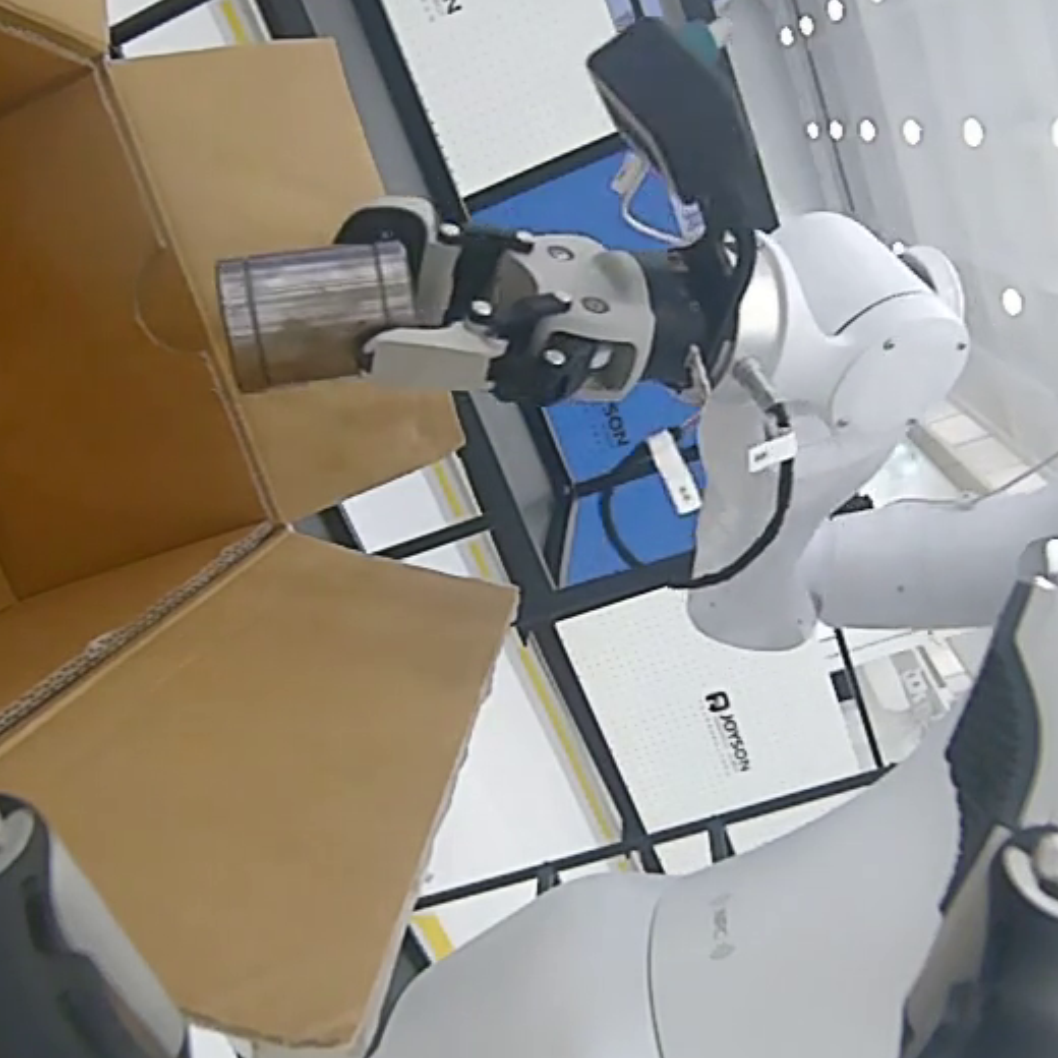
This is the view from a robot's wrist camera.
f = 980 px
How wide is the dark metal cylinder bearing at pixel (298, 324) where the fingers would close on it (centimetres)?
roughly 4.9 cm
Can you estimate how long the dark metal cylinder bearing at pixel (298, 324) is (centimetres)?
I'd put the dark metal cylinder bearing at pixel (298, 324) at 6.9 cm.
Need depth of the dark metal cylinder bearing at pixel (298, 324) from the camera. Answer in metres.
About 0.355 m.
